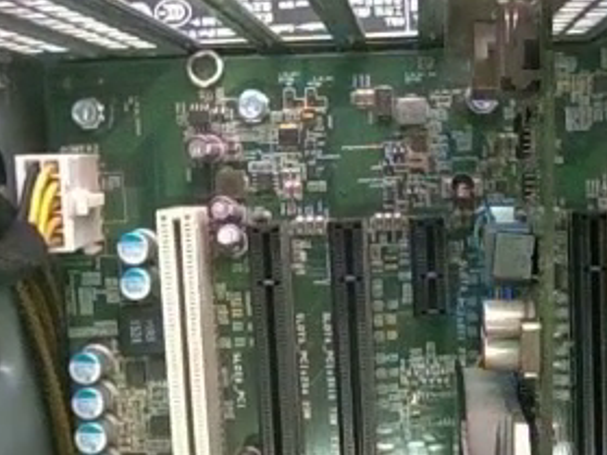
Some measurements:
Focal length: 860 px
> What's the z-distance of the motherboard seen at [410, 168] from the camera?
0.219 m
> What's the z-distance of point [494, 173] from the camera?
0.216 m
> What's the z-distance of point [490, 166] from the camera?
0.216 m
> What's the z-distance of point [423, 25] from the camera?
0.192 m
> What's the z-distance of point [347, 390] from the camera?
0.225 m
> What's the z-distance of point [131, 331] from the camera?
0.228 m
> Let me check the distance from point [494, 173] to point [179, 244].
0.081 m
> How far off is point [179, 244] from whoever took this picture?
0.218 m
